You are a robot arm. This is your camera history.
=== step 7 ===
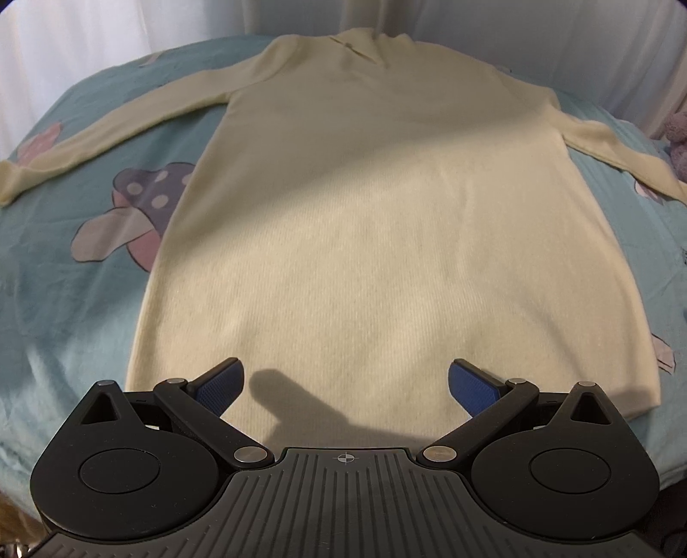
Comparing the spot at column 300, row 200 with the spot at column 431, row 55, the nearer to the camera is the spot at column 300, row 200.
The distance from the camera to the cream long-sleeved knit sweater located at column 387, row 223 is 8.8in.
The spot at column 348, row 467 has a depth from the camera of 2.3in.
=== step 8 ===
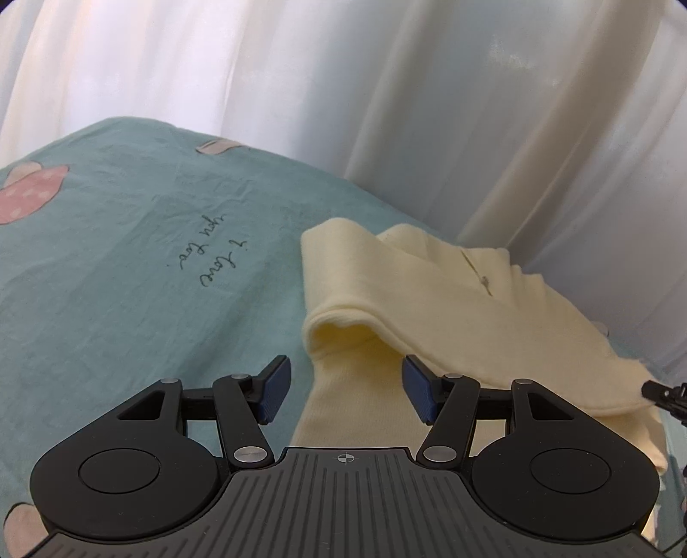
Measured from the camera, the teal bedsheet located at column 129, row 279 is 7.5in away.
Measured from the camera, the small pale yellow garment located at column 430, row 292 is 9.7in away.
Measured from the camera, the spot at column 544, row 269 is 17.9in away.
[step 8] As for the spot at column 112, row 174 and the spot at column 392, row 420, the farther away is the spot at column 112, row 174.
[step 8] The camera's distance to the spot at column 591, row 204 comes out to 14.4in.
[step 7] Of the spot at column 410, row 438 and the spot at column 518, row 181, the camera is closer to the spot at column 410, row 438.
